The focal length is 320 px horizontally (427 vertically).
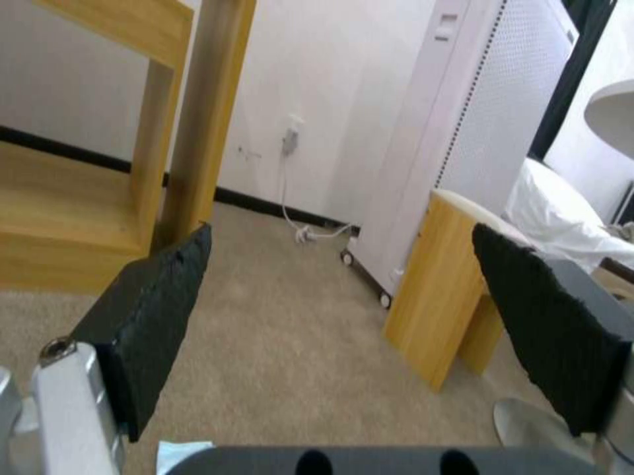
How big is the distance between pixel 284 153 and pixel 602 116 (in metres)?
1.255

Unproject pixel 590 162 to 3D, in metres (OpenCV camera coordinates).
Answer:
(2.714, -0.574, 3.146)

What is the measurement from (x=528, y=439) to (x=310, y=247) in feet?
3.084

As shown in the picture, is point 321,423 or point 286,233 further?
point 286,233

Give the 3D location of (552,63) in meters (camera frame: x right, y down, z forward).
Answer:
(0.883, -0.498, 1.190)

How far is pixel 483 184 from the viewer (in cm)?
127.0

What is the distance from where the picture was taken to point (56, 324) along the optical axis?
1.950 feet

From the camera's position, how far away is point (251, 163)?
1.479 meters

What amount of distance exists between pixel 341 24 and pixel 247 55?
0.458m

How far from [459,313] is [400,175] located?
1.683ft

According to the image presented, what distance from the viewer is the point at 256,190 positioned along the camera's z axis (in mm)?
1535

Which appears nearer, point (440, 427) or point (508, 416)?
point (440, 427)

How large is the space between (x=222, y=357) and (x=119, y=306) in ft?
2.227

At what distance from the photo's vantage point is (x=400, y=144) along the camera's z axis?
129.5 cm

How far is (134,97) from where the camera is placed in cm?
115.2

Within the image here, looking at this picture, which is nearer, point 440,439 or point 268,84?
point 440,439

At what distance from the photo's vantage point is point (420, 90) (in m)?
1.235

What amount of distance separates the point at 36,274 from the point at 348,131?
1.365m

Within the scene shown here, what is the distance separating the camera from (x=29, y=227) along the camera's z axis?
0.615m

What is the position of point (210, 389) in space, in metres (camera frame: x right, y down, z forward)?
(-0.211, 0.223, 0.630)

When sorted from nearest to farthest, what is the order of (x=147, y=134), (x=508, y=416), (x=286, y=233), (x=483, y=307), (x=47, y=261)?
(x=47, y=261) → (x=147, y=134) → (x=508, y=416) → (x=483, y=307) → (x=286, y=233)

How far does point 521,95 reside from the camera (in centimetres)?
118.3

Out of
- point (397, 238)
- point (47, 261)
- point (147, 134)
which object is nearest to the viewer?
point (47, 261)
